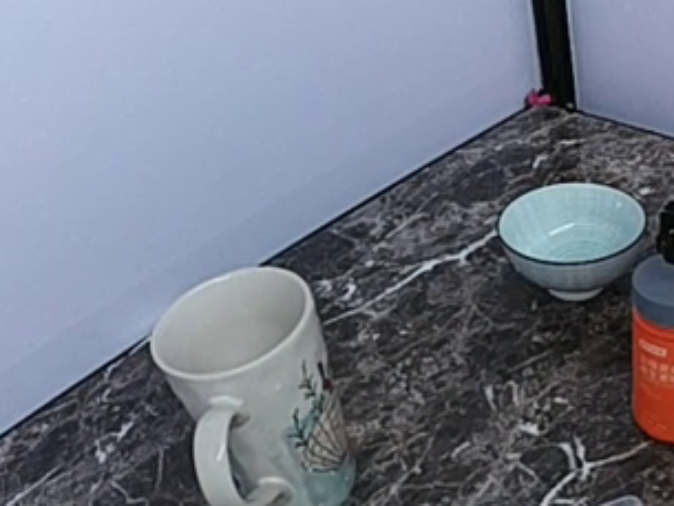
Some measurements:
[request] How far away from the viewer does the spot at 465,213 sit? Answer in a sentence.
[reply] Relative to the camera, the spot at 465,213 sits at a depth of 69.6 cm.
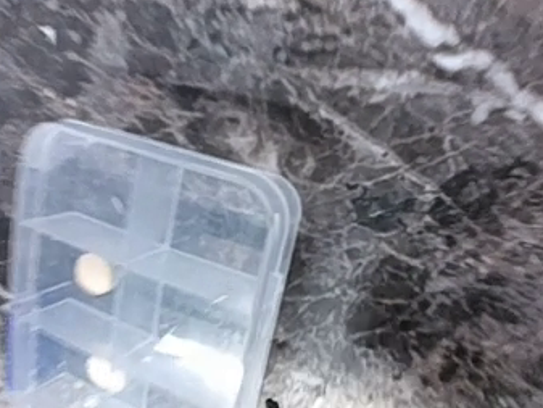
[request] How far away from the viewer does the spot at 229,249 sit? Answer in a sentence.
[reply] Relative to the camera, the spot at 229,249 sits at a depth of 12.7 cm.
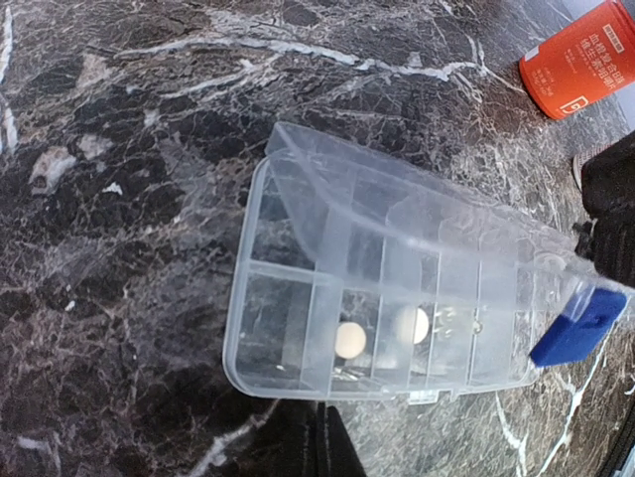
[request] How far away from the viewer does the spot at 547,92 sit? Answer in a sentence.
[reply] Relative to the camera, the spot at 547,92 sits at a depth of 17.1 cm.
